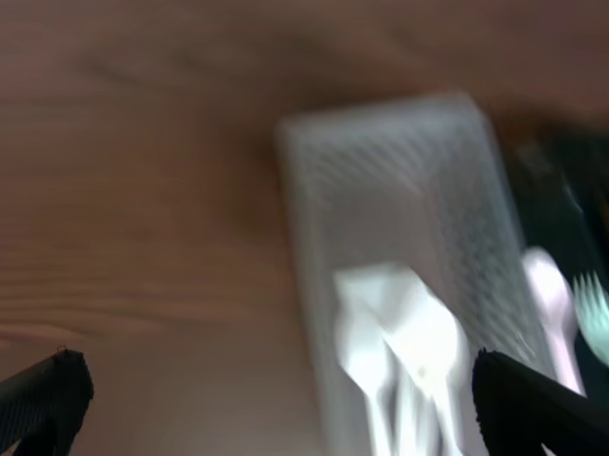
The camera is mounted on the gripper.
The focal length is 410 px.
the white plastic fork located at <593, 302> side relative to gripper (left/right): right
the white plastic fork located at <593, 302> depth along approach from fingertips (m): 0.179
